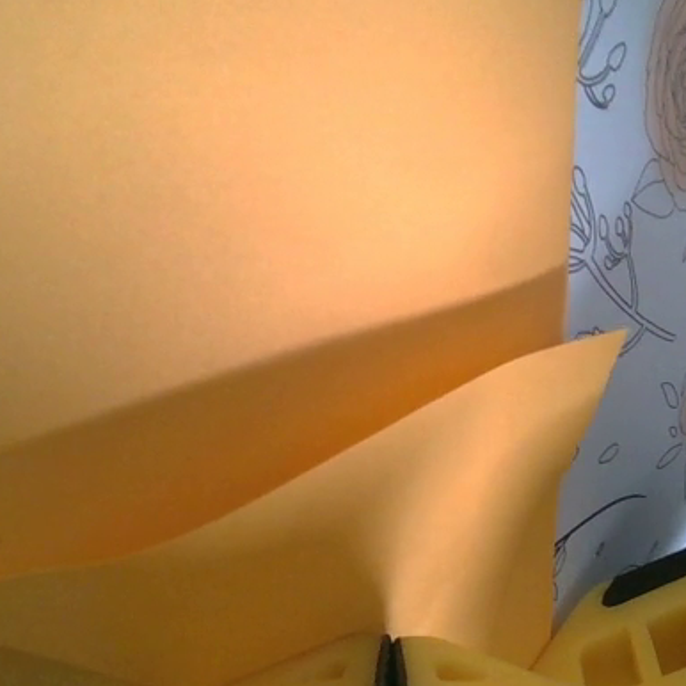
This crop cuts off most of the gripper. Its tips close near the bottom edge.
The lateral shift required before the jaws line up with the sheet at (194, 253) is 1.9 cm left.
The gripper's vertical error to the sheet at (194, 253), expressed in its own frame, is 5.7 cm up.
